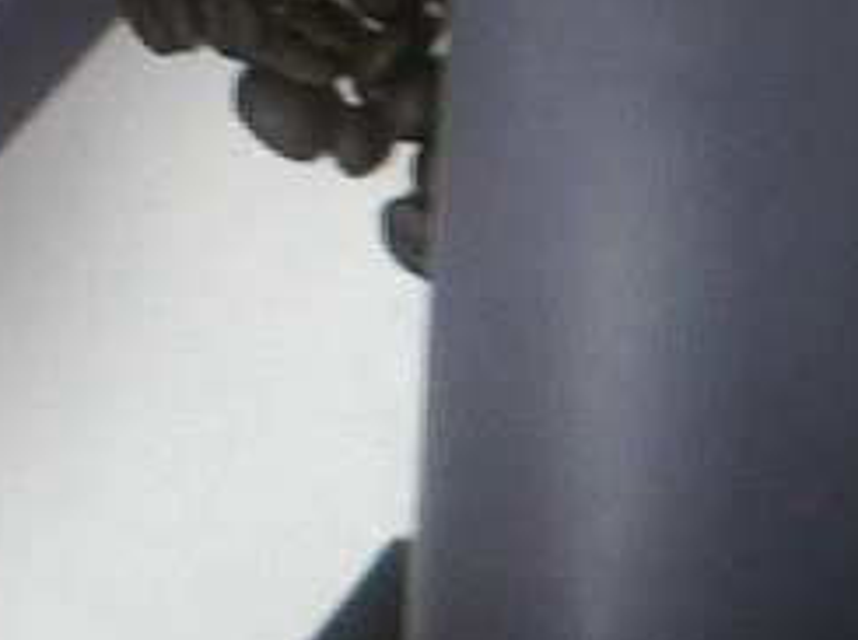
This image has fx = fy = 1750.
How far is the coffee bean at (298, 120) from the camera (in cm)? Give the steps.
Physical span ≈ 1.0 cm
Edges: (235, 98), (334, 133)
Apparent span = √((334 - 235)² + (133 - 98)²) = 105 px
Depth = focal length × physical span / apparent span = 1750 × 1.0 / 105 = 16.7 cm
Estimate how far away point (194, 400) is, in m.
0.180
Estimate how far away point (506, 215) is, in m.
0.084
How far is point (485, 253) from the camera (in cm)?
8.5
